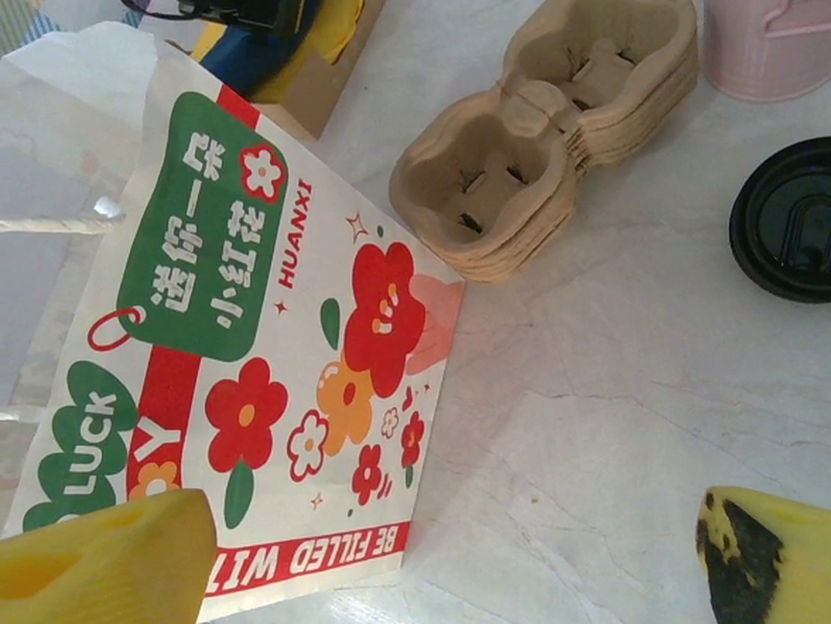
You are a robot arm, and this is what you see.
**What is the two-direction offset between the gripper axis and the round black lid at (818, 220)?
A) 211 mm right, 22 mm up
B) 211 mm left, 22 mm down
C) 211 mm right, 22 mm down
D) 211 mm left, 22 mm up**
C) 211 mm right, 22 mm down

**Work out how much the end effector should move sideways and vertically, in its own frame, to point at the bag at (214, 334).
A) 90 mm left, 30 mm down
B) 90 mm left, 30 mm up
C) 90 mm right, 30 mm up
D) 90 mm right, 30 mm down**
A) 90 mm left, 30 mm down

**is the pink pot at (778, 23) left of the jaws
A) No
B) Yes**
A) No

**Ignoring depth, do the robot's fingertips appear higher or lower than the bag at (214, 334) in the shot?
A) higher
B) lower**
B) lower

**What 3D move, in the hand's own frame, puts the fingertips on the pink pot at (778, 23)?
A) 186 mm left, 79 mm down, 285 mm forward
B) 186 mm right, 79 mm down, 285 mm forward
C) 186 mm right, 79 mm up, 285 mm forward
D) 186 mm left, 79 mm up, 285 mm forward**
C) 186 mm right, 79 mm up, 285 mm forward

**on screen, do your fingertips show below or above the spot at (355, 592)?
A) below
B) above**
B) above

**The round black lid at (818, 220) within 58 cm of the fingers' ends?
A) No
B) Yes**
B) Yes

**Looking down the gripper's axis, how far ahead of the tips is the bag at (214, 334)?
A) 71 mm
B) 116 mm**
B) 116 mm

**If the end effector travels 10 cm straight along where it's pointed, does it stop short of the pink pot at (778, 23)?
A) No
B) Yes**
B) Yes

